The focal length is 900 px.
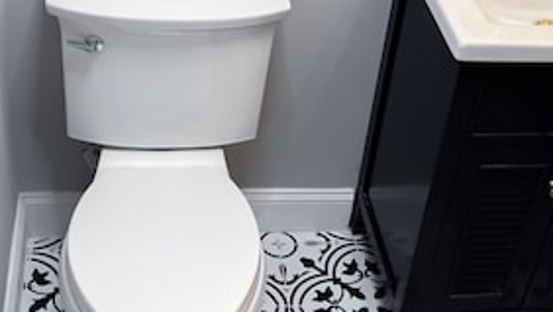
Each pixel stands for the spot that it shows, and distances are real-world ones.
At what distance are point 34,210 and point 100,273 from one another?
27.2 inches

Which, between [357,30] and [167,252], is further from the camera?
[357,30]

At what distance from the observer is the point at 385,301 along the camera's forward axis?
215 cm

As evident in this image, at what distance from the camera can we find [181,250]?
63.2 inches

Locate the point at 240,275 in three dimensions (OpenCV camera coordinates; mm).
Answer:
(-63, 206, 1580)

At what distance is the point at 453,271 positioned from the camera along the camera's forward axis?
188 cm

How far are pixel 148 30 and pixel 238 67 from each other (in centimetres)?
21

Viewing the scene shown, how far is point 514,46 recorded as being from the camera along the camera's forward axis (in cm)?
150

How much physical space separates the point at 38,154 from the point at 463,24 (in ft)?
3.48

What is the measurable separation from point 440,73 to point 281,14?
0.33 m

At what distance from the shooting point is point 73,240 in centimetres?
162

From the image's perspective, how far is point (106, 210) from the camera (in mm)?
1682

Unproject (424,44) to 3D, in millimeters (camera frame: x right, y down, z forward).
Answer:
(291, -220, 1758)

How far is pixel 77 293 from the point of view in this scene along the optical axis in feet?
5.08

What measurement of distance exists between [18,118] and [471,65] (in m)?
1.03

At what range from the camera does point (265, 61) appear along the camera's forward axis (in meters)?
1.83

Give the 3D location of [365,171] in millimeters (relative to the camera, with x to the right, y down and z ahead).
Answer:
(219, 37, 2212)

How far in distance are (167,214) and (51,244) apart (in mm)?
651

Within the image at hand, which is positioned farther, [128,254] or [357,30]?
[357,30]

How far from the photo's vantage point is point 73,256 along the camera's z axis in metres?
1.58

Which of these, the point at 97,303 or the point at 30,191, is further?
the point at 30,191
